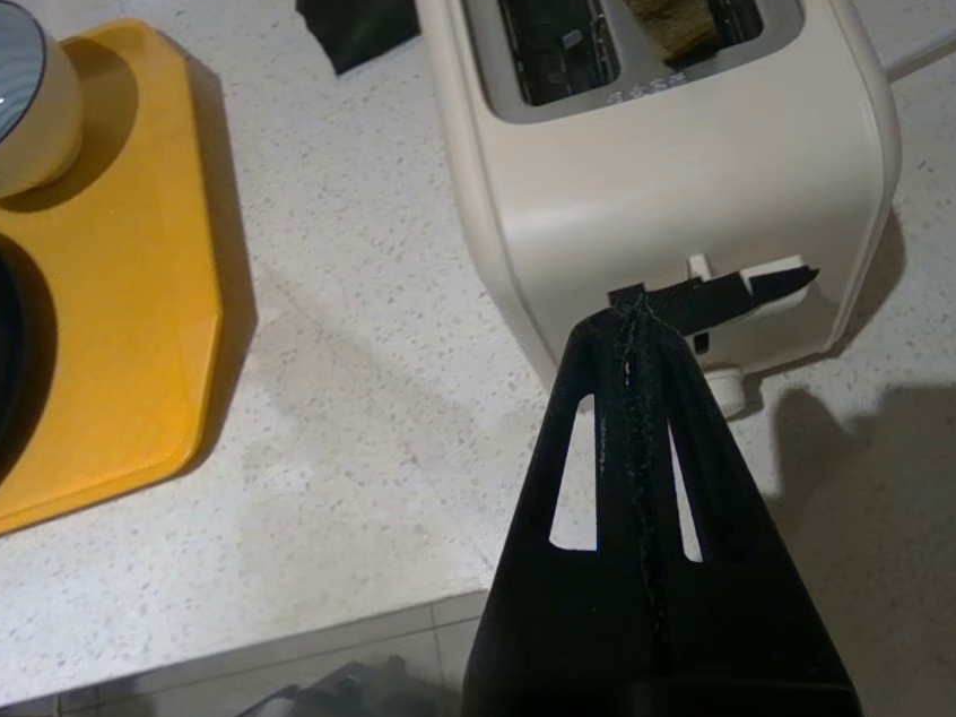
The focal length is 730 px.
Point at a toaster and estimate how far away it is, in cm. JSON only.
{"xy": [653, 174], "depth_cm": 19.7}
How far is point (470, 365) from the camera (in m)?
0.37
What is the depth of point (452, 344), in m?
0.38
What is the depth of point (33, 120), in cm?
39.0
